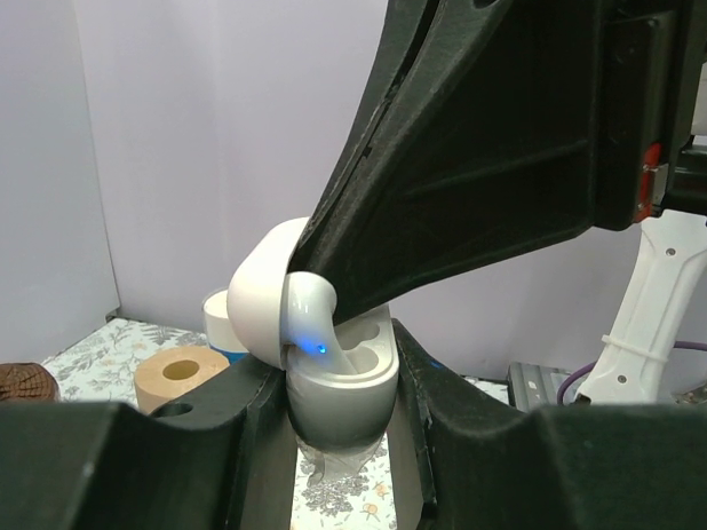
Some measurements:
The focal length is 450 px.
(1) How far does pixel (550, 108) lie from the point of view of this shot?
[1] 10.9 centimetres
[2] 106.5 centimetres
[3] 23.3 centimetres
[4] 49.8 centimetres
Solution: 1
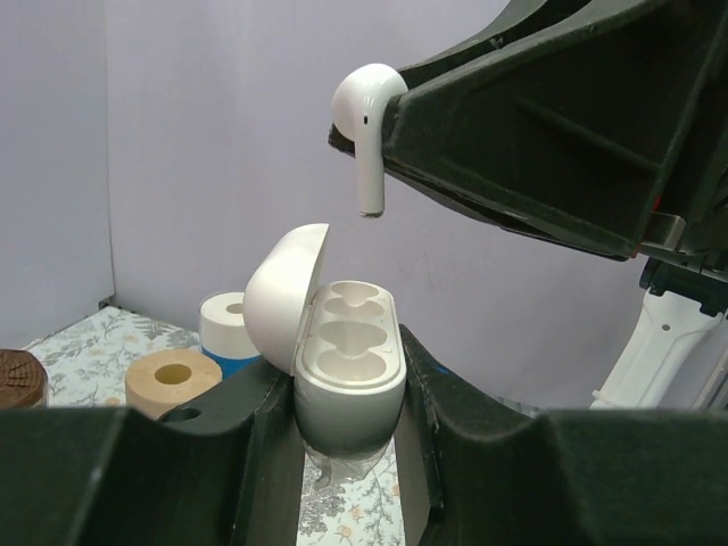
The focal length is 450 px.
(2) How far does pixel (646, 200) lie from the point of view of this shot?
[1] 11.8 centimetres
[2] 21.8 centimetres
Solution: 1
